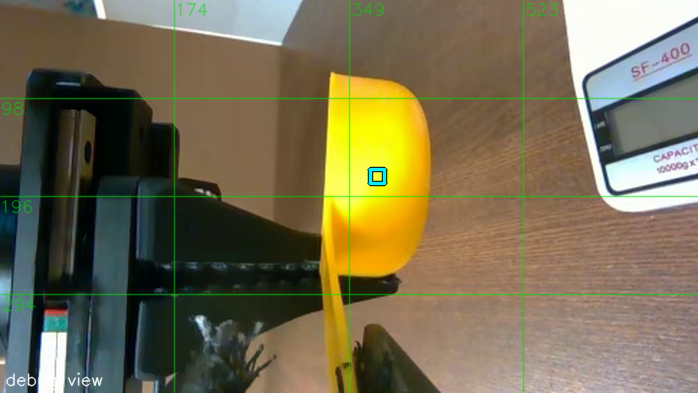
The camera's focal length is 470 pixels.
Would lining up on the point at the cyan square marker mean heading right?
yes

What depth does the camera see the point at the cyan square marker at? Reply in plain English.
Around 10.7 centimetres.

